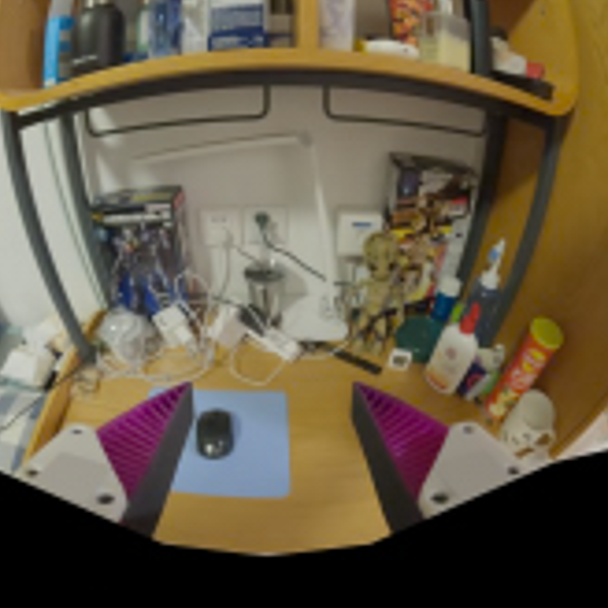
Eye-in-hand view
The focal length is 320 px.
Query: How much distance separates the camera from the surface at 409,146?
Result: Close to 57.6 centimetres.
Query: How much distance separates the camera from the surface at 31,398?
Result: Close to 53.4 centimetres.
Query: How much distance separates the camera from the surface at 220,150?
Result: Close to 47.9 centimetres.
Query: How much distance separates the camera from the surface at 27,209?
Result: Close to 35.8 centimetres.
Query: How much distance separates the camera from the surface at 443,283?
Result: Close to 66.6 centimetres.
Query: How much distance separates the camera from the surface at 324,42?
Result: Close to 27.5 centimetres.
